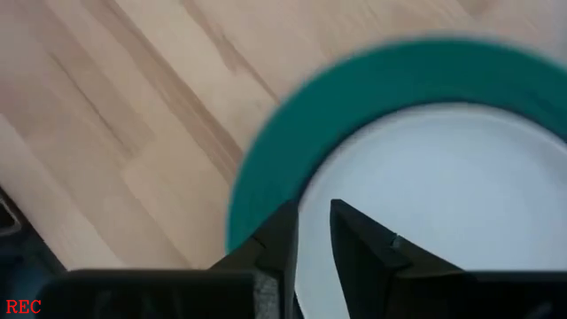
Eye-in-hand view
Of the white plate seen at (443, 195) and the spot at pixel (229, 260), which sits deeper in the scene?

white plate seen at (443, 195)

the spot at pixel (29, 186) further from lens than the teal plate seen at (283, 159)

Yes

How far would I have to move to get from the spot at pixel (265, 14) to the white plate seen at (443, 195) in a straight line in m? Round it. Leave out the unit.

0.18

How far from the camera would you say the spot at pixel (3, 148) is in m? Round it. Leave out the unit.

0.25

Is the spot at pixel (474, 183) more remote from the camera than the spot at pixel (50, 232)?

No

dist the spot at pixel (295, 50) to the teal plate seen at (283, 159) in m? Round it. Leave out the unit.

0.08

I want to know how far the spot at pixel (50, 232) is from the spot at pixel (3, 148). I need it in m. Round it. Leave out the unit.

0.08

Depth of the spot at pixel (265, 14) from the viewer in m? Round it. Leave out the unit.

0.22

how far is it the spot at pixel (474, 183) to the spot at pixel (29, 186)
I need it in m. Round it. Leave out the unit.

0.36

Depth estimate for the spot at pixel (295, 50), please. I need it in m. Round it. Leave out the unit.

0.22

